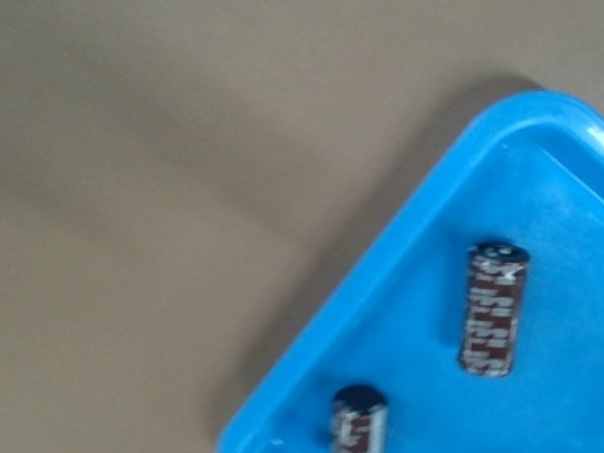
Query: Say someone nudges the dark cylindrical electrolytic capacitor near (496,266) straight away from the middle of the picture. Would it slide right or left?
A) right
B) left
Result: A
Query: To centre the dark cylindrical electrolytic capacitor by trimming the frame, which side should I trim, right or left?
A) right
B) left
Result: B
